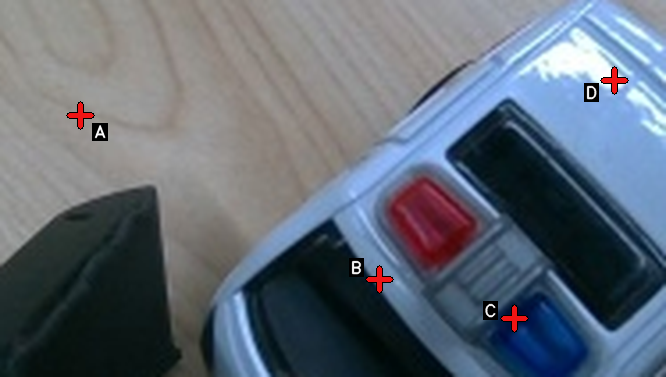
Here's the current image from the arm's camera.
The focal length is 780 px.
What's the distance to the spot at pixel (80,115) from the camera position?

4.5 inches

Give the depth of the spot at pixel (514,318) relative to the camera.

2.4 inches

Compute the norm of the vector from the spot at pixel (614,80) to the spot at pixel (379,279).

1.1 inches

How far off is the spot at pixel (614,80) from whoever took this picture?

2.7 inches

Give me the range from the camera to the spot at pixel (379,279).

2.6 inches

